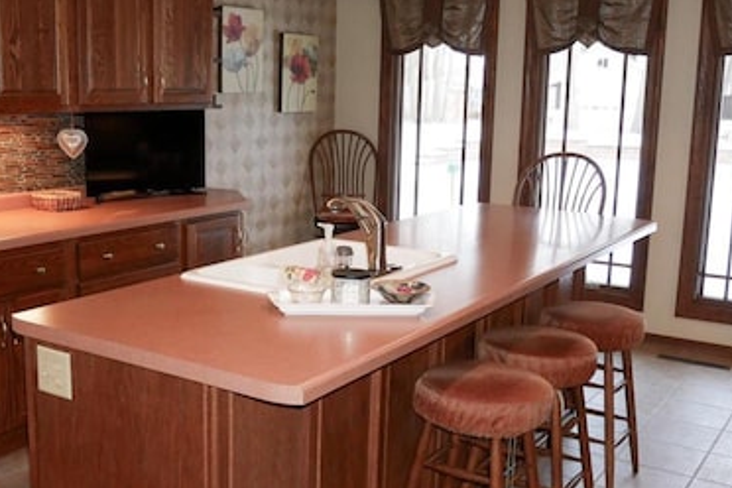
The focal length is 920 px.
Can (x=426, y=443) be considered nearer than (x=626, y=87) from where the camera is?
Yes

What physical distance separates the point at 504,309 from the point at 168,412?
70.8 inches

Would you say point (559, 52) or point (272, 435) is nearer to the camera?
point (272, 435)

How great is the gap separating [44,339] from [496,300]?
128 cm

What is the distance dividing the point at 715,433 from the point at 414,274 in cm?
206

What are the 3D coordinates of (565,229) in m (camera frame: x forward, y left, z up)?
(3.97, -0.83, 0.06)

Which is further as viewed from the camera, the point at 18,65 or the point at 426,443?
the point at 18,65

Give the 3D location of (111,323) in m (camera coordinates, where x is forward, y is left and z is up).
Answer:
(2.28, 0.64, -0.20)

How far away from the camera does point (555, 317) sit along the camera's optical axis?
3.65 m

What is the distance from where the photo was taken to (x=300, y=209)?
253 inches

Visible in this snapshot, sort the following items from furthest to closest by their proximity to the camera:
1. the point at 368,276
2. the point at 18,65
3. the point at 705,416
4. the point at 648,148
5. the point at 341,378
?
1. the point at 648,148
2. the point at 705,416
3. the point at 18,65
4. the point at 368,276
5. the point at 341,378

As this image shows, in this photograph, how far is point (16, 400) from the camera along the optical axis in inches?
143

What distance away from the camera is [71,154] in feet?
14.3

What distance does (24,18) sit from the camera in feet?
12.4

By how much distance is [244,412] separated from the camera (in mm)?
2163

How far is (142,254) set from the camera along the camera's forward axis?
4.14m

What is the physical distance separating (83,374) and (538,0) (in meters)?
4.27

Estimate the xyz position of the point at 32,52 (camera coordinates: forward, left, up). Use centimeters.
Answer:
(383, 142, 82)

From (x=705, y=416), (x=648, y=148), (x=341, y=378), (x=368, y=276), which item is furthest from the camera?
(x=648, y=148)

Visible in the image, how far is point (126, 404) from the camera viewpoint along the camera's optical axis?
216 cm

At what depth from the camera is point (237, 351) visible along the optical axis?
82.0 inches

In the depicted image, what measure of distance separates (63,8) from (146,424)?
8.03ft

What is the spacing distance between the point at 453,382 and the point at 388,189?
384 centimetres
